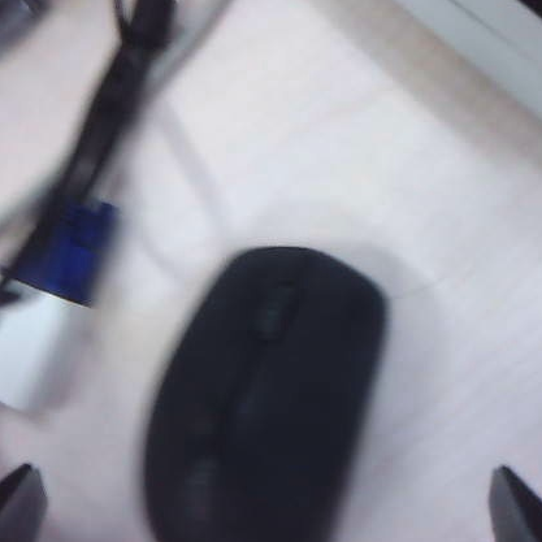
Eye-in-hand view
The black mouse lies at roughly fifteen centimetres from the camera.
